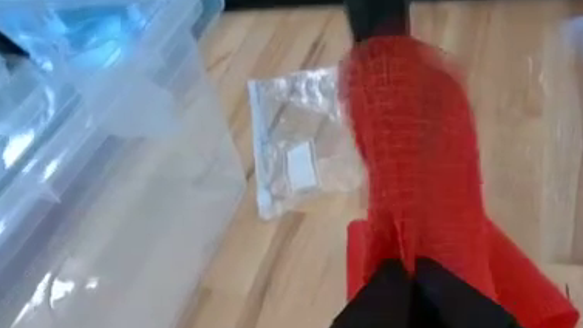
Compare the spot at pixel (x=387, y=164) with the spot at pixel (x=225, y=110): which one is closer to the camera? Reply in plain English.
The spot at pixel (x=387, y=164) is nearer.
distance from camera to the spot at pixel (x=129, y=172)? A rough figure will do. Reply in plain English.
Somewhere near 29 centimeters.
Would you say the spot at pixel (x=110, y=296) lies more than 10 centimeters from where the camera is? Reply YES or NO.
YES.
Would the spot at pixel (x=475, y=266) be more than 20 centimeters from the camera in this shot? Reply YES or NO.
NO.
Could you estimate how much farther the spot at pixel (x=53, y=17) is from the camera than the spot at pixel (x=42, y=170)? A rough figure will do. Reply in plain English.
Depth difference is 10 centimeters.
What distance separates the spot at pixel (x=225, y=110) from the spot at pixel (x=110, y=296)? A rough figure will do. Reply in plain English.
I'd say 24 centimeters.
